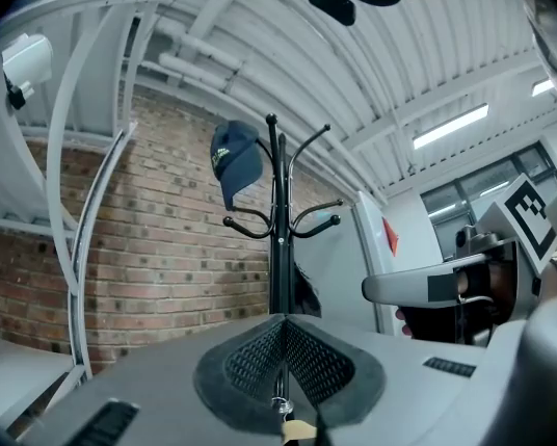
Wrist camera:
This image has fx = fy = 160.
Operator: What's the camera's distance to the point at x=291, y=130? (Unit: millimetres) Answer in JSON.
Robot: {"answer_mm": 1292}
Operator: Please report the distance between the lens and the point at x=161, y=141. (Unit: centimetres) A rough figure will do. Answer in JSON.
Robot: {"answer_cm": 70}
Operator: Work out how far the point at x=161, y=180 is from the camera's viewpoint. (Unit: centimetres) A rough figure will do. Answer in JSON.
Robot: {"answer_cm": 65}
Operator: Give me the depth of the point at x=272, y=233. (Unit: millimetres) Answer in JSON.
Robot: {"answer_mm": 356}
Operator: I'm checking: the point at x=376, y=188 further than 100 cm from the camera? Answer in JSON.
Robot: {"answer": true}
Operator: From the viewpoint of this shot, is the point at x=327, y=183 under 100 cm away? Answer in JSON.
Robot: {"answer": false}
